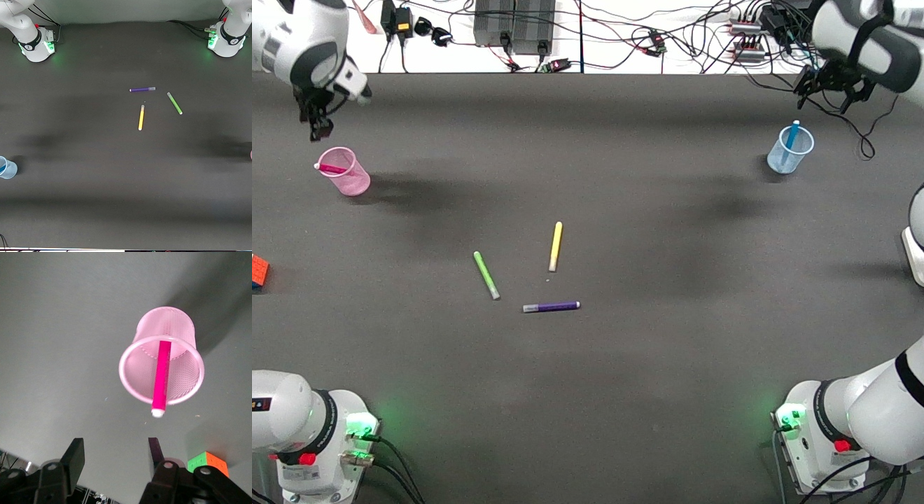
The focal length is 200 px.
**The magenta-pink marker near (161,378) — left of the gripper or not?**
Nope

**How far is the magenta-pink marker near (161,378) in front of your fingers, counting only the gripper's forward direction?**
7.5 cm

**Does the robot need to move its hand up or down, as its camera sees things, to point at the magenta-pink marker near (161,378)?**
Up

